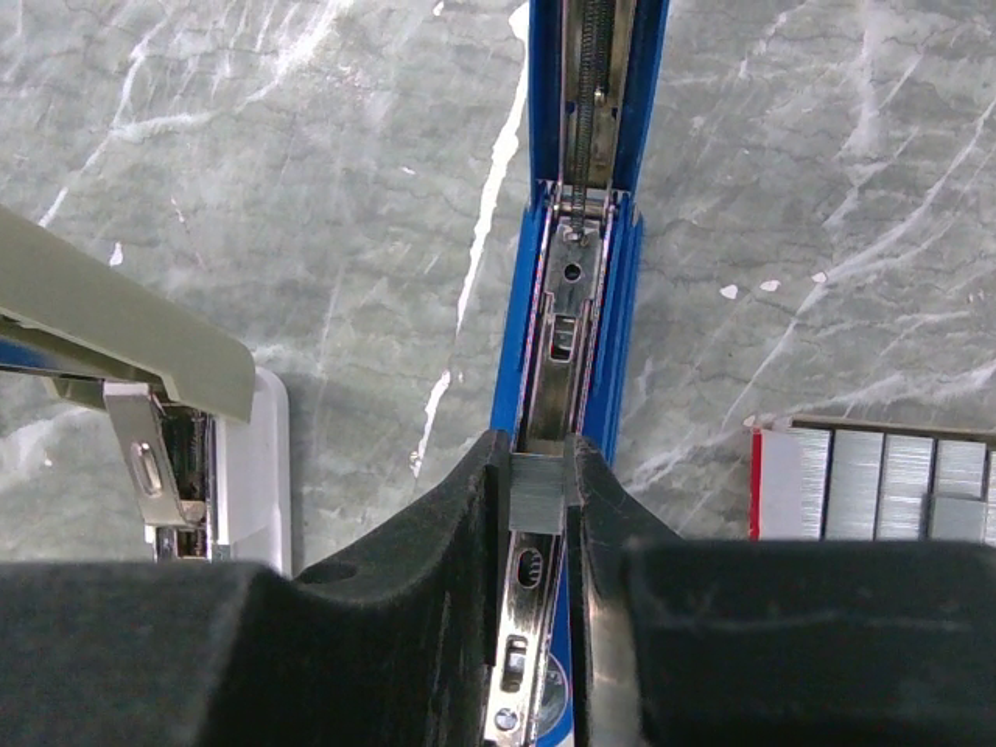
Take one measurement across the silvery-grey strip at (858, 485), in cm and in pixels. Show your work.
Real span: about 1.3 cm
Edges: (829, 483), (879, 487)
Span in pixels = sqrt((879 - 829)^2 + (487 - 483)^2) = 50 px
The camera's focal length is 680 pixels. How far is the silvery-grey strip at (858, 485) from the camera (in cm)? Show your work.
Depth = focal length * real span / span in pixels = 680 * 1.3 / 50 = 17.7 cm
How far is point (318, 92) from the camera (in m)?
0.187
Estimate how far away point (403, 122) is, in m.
0.186
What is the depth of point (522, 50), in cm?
18.3
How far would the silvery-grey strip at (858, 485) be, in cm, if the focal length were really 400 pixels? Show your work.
Depth = focal length * real span / span in pixels = 400 * 1.3 / 50 = 10.4 cm
